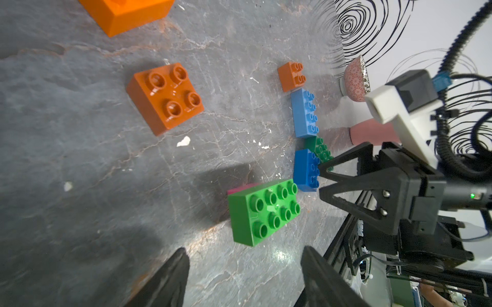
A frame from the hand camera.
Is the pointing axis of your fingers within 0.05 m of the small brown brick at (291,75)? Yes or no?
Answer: no
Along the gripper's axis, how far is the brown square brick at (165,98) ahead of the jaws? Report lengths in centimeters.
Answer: Still 4.2 cm.
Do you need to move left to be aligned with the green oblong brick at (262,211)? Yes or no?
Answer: no
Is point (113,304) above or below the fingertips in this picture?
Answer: In the picture, point (113,304) is below the fingertips.
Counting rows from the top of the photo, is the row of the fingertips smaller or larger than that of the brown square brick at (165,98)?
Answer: The row number is larger for the fingertips.
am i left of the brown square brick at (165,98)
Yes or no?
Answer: no
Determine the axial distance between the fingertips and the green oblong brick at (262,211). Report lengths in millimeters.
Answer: 28 mm along the approach axis.
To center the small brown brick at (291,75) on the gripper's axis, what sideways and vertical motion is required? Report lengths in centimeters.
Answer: It's 6.4 cm to the right and 7.3 cm up in the gripper's frame.
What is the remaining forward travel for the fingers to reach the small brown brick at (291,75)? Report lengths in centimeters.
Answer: Still 18.8 cm.
